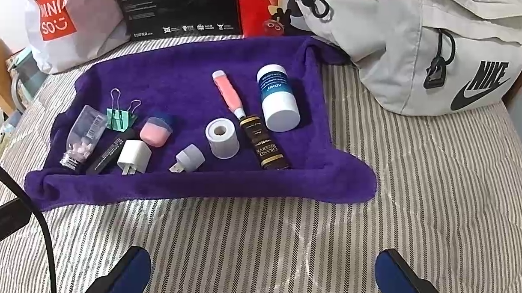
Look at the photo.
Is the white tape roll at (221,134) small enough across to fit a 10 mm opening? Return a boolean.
false

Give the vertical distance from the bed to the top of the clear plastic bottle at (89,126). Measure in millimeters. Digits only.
44

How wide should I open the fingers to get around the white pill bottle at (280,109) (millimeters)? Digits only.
33

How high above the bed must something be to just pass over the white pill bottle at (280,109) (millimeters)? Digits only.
42

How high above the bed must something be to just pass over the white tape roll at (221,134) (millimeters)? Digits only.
35

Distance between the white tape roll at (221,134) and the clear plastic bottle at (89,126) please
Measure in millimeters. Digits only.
169

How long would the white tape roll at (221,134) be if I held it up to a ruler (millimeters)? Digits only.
41

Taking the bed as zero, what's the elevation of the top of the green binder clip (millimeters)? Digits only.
26

